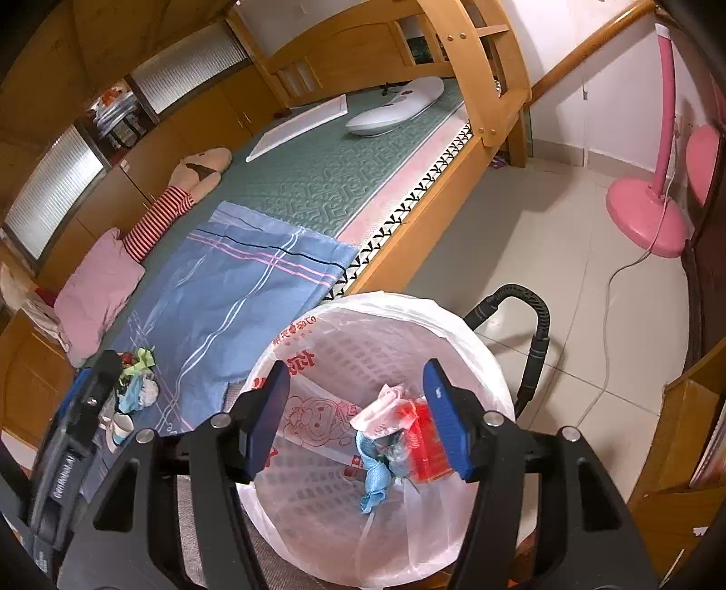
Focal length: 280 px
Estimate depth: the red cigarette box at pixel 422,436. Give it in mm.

about 297mm

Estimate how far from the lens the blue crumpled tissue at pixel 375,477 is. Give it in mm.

about 339mm

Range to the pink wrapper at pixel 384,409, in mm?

about 326mm

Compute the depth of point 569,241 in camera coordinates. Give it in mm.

about 664mm

